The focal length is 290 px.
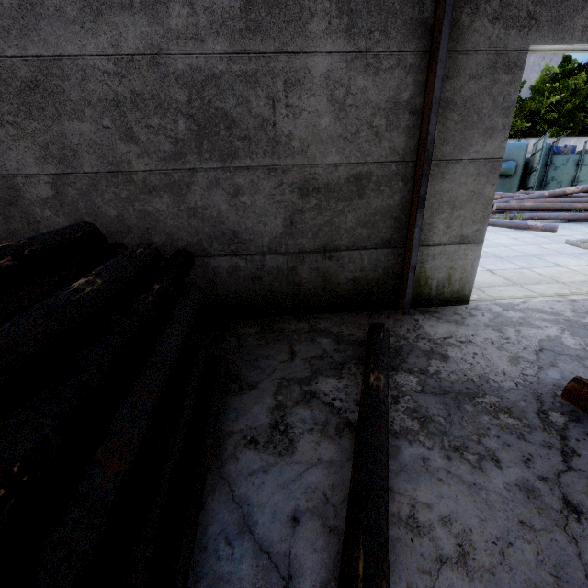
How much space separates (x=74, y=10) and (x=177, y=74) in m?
1.26

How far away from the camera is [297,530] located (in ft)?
7.29

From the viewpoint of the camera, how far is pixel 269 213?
4.61 metres

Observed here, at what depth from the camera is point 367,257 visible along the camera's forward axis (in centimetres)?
502

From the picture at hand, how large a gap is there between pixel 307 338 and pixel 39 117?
477 cm

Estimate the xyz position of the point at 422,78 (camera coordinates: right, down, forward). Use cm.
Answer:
(176, -295, 403)

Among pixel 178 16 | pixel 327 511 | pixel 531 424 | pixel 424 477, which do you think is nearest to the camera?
pixel 327 511

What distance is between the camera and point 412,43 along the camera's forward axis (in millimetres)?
3867

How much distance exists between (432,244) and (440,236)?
182 mm

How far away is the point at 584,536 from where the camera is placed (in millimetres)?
2137

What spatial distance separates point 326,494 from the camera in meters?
2.46

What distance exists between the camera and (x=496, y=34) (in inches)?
153

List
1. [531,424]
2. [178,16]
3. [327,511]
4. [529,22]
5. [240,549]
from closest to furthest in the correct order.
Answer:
1. [240,549]
2. [327,511]
3. [531,424]
4. [178,16]
5. [529,22]

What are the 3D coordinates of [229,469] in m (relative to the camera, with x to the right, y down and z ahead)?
(-0.59, 1.61, 2.68)

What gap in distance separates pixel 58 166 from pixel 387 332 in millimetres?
5231

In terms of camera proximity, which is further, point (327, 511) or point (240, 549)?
point (327, 511)

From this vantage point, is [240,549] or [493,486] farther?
[493,486]

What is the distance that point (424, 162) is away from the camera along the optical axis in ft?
13.9

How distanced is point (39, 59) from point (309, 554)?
236 inches

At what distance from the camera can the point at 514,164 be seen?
16297 millimetres

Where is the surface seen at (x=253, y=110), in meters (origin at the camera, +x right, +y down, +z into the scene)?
(-0.56, -2.52, 4.04)

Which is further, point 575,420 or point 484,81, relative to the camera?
point 484,81

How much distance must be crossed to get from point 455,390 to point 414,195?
2.90 m
